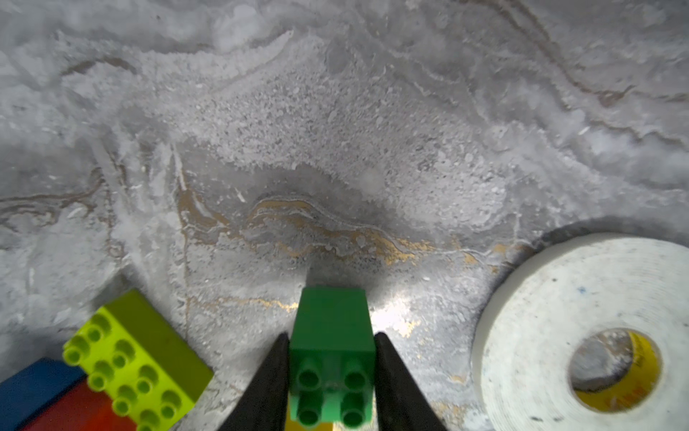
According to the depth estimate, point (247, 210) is 0.12 m from the camera.
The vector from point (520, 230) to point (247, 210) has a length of 0.14 m.
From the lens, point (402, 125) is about 0.12 m away.
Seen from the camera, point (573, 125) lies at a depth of 0.11 m.
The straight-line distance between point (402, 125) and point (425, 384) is 0.13 m.
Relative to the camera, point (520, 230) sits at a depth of 0.12 m.
